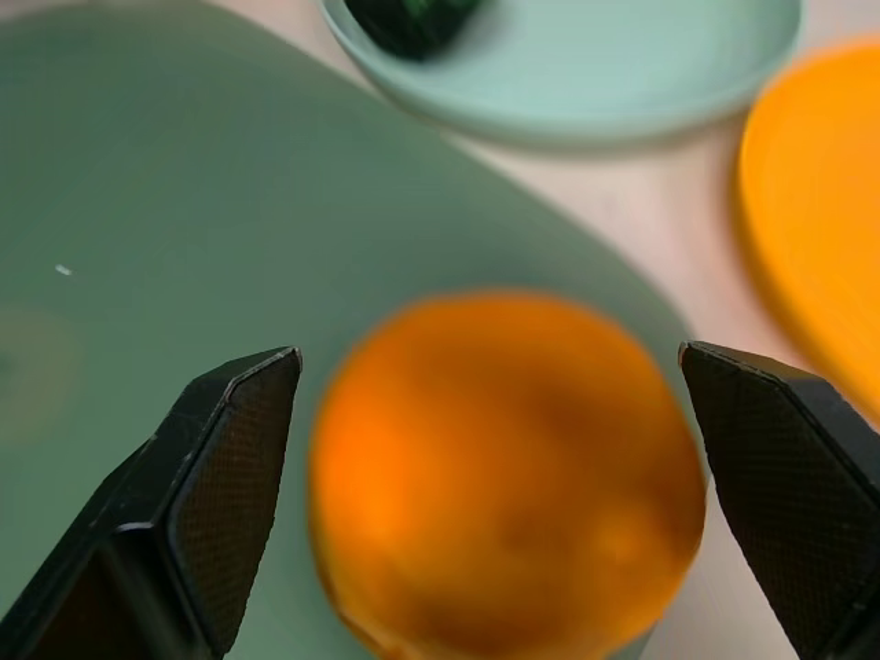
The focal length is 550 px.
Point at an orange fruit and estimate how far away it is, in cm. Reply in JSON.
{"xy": [509, 488], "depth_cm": 8.5}
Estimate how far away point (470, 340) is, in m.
0.10
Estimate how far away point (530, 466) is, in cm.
8.6
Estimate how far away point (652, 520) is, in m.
0.09
